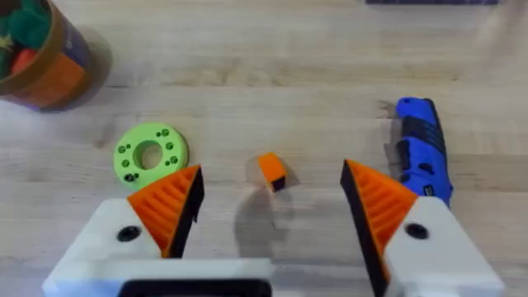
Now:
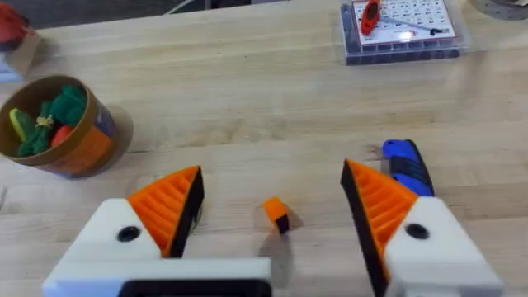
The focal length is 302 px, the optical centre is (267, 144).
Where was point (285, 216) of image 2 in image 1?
[283, 178]
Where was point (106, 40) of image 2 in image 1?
out of view
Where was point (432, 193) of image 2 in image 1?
[445, 161]
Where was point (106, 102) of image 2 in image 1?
[78, 24]
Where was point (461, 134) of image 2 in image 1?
[485, 96]
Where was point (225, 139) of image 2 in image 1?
[219, 80]
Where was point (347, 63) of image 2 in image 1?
[367, 1]
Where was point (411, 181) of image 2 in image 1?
[424, 147]
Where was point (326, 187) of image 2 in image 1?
[328, 144]
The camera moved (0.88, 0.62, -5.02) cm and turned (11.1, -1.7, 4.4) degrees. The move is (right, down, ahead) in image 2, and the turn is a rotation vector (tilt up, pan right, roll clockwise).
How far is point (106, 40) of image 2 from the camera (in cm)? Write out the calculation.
Match in image 1: out of view, so can't triangulate
Estimated depth ~ 60.3 cm
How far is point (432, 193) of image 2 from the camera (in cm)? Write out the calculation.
Match in image 1: (445, 161)
Lens distortion: small
Corrected for the turn = (445, 161) rotated by (-11.1, 1.7, -4.4) degrees = (465, 207)
Disparity in x = 465 - 432 = 33 px
Pixels from centre = 465 - 267 = 198 px
Depth = (focal length * move right - pixels from centre * move ahead) / disparity = (302 * 0.88 - 198 * (-5.02)) / 33 = (265.76 - (-993.96)) / 33 = 1259.72 / 33 = 38.2 cm
